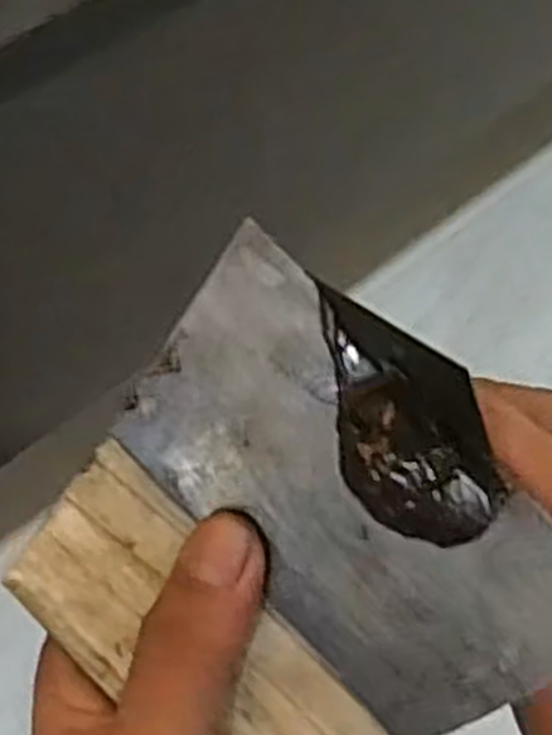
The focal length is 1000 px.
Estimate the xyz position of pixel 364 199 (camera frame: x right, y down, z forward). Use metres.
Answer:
(0.102, -0.196, 1.197)

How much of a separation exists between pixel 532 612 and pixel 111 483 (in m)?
0.093

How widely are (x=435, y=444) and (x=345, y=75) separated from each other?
39.83 inches

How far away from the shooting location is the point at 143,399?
0.719 feet

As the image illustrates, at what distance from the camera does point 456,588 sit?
0.208 metres

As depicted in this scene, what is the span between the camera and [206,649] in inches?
7.98

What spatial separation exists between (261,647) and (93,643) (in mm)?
39

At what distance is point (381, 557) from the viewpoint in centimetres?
21.1

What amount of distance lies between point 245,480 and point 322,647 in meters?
0.040

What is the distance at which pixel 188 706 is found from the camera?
19.9 cm

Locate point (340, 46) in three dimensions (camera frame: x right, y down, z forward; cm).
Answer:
(6.9, -35.3, 112.6)

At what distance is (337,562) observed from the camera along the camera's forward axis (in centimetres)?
21.4

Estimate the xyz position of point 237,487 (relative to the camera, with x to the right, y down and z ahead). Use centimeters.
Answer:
(-0.9, 2.6, 21.7)

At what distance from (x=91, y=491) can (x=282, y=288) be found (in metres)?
0.063

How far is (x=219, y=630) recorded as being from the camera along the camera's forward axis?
20.4 cm

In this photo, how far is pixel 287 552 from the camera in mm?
216

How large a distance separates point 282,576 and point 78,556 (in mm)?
47

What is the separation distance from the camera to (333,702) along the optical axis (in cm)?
21.7
